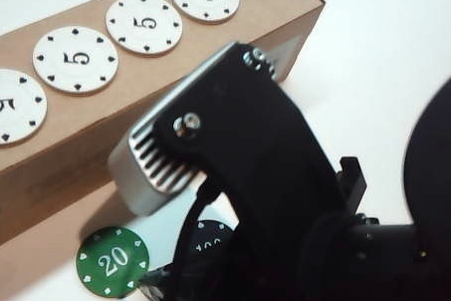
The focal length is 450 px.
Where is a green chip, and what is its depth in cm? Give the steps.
Pixel: (112, 259)
Edges: (93, 292), (130, 230)
Size in the image = √((130 − 93)² + (292 − 230)²) = 72 px
True size ≈ 3.8 cm
Distance = focal length × true size ÷ size in the image = 450 × 3.8 ÷ 72 = 23.8 cm
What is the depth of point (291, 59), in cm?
29.8
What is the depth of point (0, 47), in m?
0.210
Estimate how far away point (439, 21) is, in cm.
37.9
